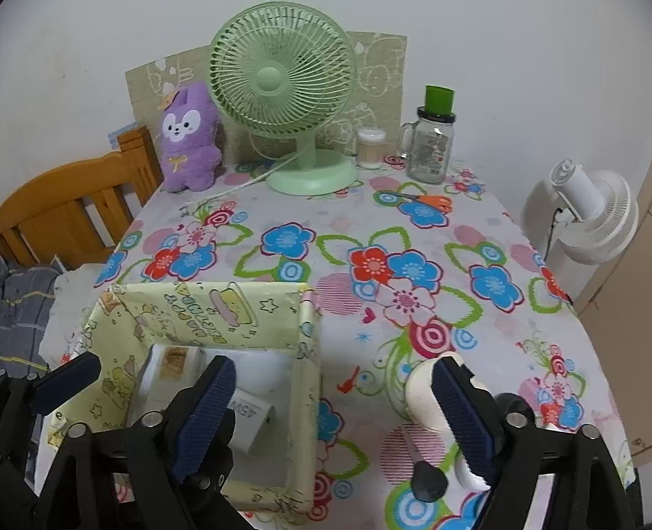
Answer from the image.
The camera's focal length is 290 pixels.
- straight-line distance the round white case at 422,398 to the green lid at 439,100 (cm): 45
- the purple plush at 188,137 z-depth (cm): 46
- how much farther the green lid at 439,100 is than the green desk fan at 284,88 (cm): 8
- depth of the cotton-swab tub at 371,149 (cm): 53
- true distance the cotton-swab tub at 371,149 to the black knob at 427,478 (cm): 54
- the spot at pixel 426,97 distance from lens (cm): 42
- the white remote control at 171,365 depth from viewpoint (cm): 23
